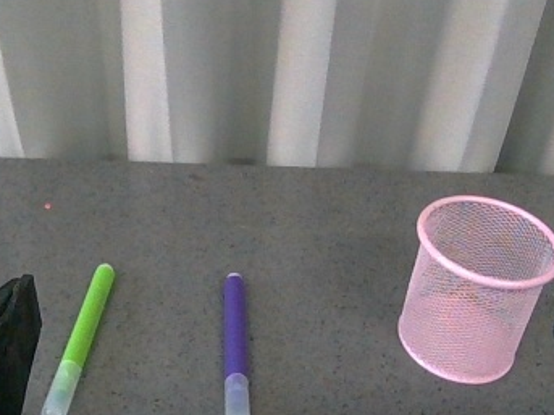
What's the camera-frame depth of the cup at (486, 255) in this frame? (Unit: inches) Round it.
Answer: 18 in
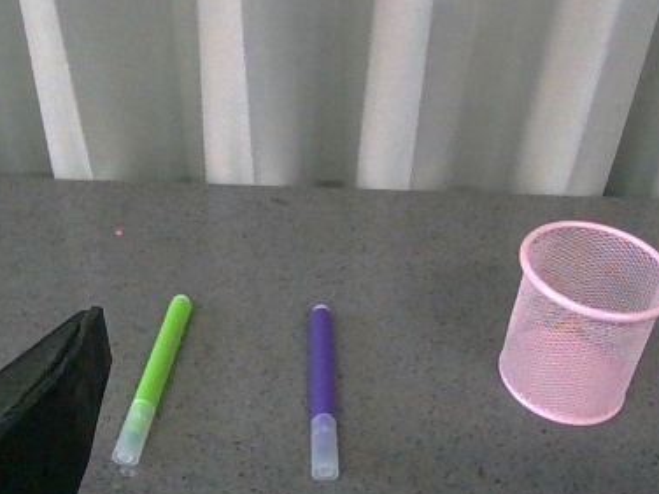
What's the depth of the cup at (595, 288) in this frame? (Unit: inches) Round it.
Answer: 18 in
